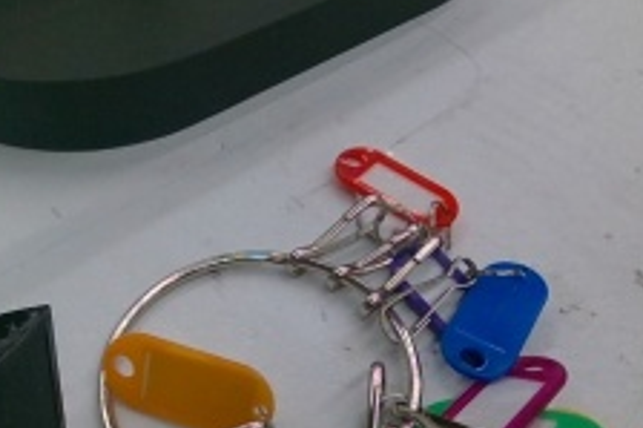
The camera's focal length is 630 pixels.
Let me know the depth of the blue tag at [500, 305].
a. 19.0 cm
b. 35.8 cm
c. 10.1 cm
a. 19.0 cm
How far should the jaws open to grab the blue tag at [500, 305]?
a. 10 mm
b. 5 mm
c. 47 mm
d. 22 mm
d. 22 mm
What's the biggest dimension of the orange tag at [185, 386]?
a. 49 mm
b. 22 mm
a. 49 mm
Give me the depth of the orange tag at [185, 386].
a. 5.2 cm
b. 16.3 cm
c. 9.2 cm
b. 16.3 cm
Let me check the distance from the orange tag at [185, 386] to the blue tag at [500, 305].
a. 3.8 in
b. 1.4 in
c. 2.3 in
a. 3.8 in
